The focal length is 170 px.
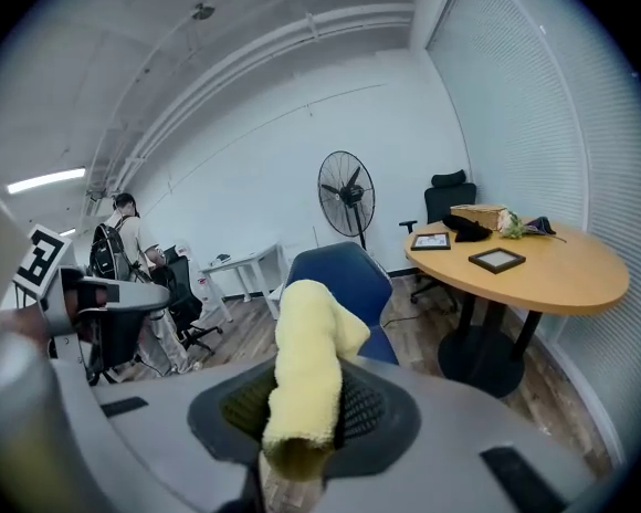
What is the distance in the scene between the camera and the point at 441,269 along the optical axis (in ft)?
1.438

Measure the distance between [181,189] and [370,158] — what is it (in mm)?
2616

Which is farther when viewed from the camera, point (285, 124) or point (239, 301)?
point (239, 301)

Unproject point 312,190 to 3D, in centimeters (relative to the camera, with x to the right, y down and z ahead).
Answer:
(-8.5, -71.7, 175.3)

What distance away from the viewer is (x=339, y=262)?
665 millimetres

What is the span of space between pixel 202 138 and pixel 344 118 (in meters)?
1.844

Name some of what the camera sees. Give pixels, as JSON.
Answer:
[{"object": "yellow cloth", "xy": [310, 334]}]

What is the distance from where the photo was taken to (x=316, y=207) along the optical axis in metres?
1.804

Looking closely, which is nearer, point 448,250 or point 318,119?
point 448,250

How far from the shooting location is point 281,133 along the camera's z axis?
159.6 cm

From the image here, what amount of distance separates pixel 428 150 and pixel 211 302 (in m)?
3.437

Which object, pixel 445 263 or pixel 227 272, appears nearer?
pixel 445 263

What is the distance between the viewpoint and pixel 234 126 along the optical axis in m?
1.619

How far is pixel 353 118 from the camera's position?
1438mm

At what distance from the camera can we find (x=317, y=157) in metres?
1.633

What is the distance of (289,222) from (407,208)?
1.306 m

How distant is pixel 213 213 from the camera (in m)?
2.007

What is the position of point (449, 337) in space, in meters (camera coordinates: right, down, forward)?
(0.863, 0.521, 0.883)
